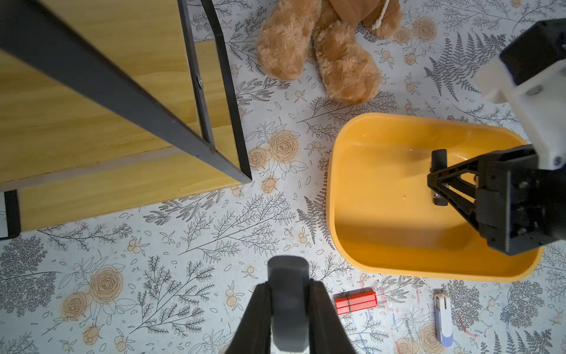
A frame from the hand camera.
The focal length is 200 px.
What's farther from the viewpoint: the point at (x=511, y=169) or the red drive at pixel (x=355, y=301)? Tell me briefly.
Looks like the red drive at pixel (x=355, y=301).
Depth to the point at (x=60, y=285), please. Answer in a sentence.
It's about 245 millimeters away.
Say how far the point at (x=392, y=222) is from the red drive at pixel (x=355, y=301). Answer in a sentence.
My estimate is 109 millimeters.
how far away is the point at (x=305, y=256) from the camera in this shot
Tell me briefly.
Roughly 267 millimeters.
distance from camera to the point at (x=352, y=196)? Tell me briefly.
Roughly 275 millimeters from the viewpoint.
